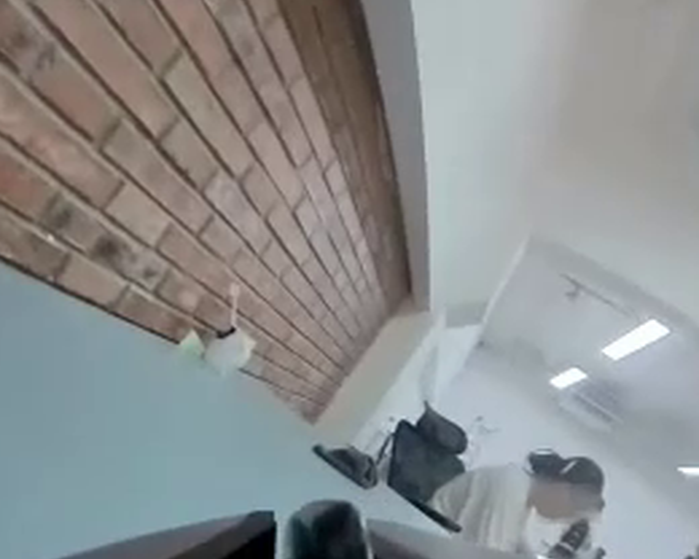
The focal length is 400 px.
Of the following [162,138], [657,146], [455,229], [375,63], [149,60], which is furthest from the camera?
[657,146]

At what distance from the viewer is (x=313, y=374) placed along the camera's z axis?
1.47m

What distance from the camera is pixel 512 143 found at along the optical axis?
145.8 centimetres

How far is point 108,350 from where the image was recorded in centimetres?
41.1

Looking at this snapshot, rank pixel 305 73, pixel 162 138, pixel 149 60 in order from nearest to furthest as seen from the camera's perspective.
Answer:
1. pixel 149 60
2. pixel 162 138
3. pixel 305 73

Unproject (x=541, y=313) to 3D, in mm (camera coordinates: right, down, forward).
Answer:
(2084, 334, 4250)

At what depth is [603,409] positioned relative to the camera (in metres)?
4.64

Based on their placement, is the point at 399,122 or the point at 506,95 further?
the point at 506,95

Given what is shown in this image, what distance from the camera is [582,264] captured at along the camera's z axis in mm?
2268

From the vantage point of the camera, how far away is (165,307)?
65.7cm

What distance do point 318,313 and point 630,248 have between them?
1.89m

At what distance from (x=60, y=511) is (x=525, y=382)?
17.458 feet

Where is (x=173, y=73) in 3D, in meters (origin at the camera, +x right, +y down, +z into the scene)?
(-0.221, -0.273, 0.475)

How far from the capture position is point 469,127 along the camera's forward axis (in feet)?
3.44

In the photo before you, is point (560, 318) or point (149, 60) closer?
point (149, 60)

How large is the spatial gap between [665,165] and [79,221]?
2.44 meters

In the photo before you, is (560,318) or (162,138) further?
(560,318)

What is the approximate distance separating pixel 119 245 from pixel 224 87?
27.7 cm

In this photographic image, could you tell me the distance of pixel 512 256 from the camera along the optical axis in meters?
2.32

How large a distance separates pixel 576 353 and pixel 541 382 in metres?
0.66

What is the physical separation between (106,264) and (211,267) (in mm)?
221

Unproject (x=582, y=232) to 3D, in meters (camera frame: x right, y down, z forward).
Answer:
(1.343, -0.288, 2.237)

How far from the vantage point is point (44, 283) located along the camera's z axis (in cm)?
44.1
